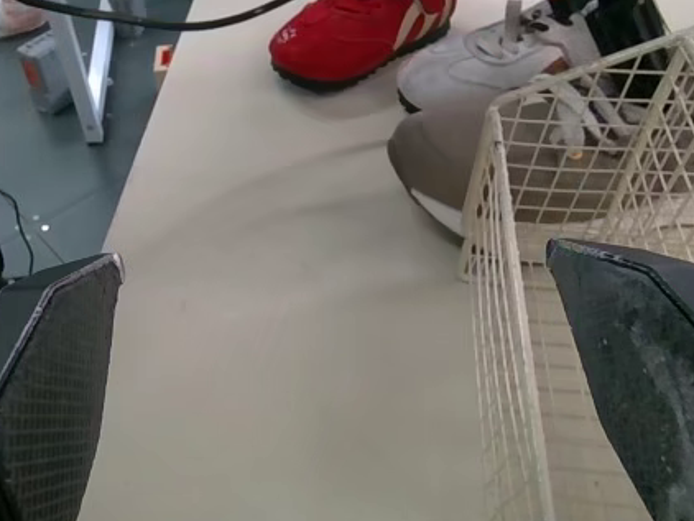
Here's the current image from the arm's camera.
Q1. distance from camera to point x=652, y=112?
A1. about 0.262m

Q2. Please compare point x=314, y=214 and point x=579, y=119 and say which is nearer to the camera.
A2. point x=579, y=119

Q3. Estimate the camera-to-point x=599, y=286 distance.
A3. about 0.092m

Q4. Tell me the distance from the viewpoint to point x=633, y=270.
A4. about 0.084m

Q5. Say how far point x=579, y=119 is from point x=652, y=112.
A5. about 0.029m

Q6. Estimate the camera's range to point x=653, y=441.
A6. about 0.079m

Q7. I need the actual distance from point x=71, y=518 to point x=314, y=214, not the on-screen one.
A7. about 0.303m

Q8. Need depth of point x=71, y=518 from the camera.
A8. about 0.075m

